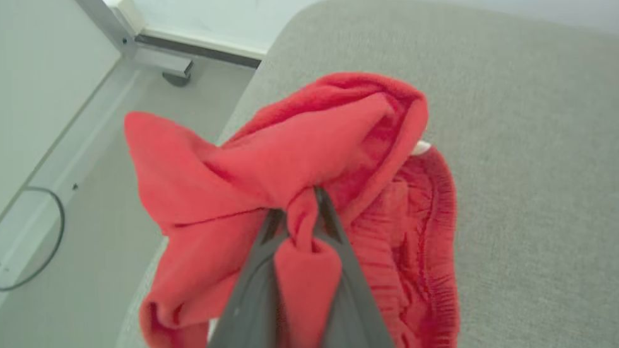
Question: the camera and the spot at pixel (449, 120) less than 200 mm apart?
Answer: No.

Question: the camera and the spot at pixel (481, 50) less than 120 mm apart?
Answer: No.

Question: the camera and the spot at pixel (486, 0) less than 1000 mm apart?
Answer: Yes.

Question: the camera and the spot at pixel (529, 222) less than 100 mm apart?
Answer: No.

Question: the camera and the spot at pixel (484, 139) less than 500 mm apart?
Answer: Yes.

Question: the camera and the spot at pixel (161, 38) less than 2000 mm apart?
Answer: Yes.

